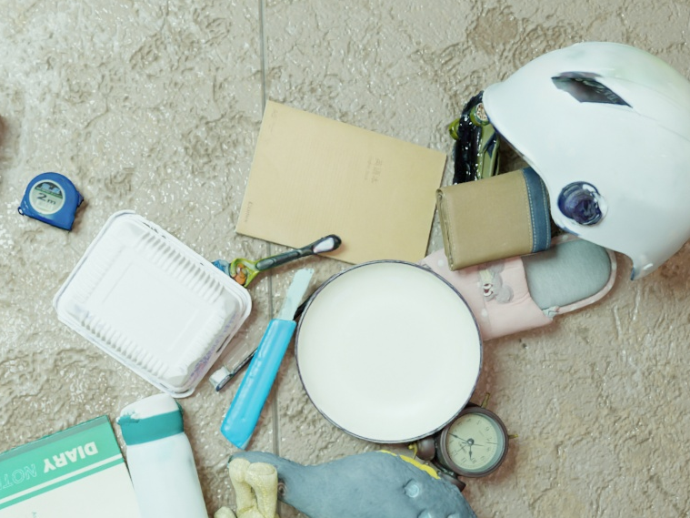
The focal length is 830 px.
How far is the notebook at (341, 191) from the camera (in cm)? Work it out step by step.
Edges: (249, 168), (434, 217)
Real span across the line of sight ≈ 20.8 cm
Apparent span = sqrt((434 - 249)^2 + (217 - 168)^2) = 191 px
Distance = focal length * real span / apparent span = 830 * 20.8 / 191 = 90.4 cm
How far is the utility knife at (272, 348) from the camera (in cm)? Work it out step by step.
Edges: (309, 268), (230, 442)
Real span across the line of sight ≈ 20.0 cm
Apparent span = sqrt((309 - 230)^2 + (442 - 268)^2) = 191 px
Distance = focal length * real span / apparent span = 830 * 20.0 / 191 = 86.9 cm
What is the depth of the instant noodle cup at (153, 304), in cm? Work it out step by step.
Edges: (82, 255), (221, 352)
Real span across the line of sight ≈ 17.0 cm
Apparent span = sqrt((221 - 82)^2 + (352 - 255)^2) = 169 px
Distance = focal length * real span / apparent span = 830 * 17.0 / 169 = 83.5 cm
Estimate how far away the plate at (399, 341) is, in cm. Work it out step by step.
Edges: (294, 351), (482, 351)
Real span across the line of sight ≈ 19.7 cm
Apparent span = 482 - 294 = 188 px
Distance = focal length * real span / apparent span = 830 * 19.7 / 188 = 87.0 cm
